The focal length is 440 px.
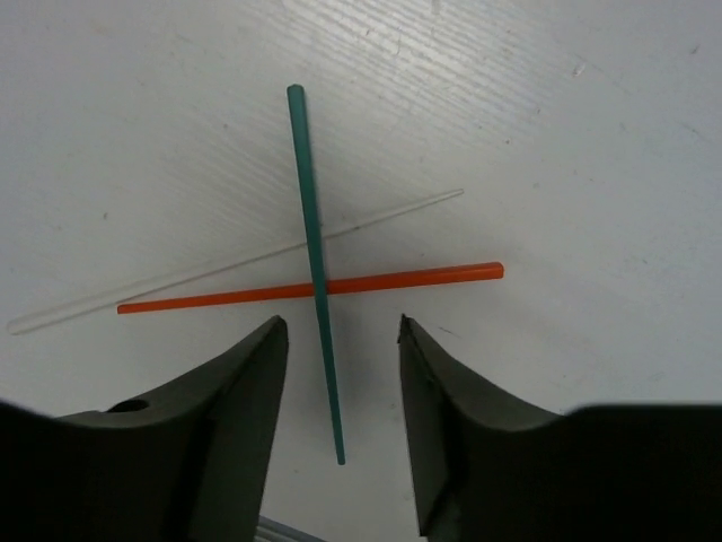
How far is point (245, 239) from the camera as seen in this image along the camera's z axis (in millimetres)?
208

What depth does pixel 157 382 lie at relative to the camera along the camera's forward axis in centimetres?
23.4

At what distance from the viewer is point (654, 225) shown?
0.668 feet

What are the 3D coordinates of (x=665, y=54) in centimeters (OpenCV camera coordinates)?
(12.6, -9.2, 18.1)

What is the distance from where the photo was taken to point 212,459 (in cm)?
7.2

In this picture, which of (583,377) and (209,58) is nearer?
(209,58)

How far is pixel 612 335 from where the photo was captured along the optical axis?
0.728 ft

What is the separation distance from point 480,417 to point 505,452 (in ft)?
0.073

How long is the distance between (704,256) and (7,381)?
0.362 m

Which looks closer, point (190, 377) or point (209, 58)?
point (190, 377)

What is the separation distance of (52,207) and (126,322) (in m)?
0.064

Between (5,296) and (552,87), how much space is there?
0.908ft

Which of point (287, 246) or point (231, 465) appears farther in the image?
point (287, 246)

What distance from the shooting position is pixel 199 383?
88mm

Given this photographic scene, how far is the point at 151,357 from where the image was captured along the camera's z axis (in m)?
0.229

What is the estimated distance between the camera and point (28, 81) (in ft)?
0.613

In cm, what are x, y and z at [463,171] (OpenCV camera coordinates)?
(4.5, -4.7, 19.7)

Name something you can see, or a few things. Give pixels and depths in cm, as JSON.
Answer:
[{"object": "orange stick", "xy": [406, 276], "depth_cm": 21.1}, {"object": "teal chopstick", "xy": [309, 203], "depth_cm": 20.1}, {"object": "white table", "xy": [564, 113], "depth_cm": 18.8}, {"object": "orange chopstick", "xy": [429, 276], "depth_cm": 21.0}, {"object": "pale stick", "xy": [168, 281], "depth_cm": 21.5}]
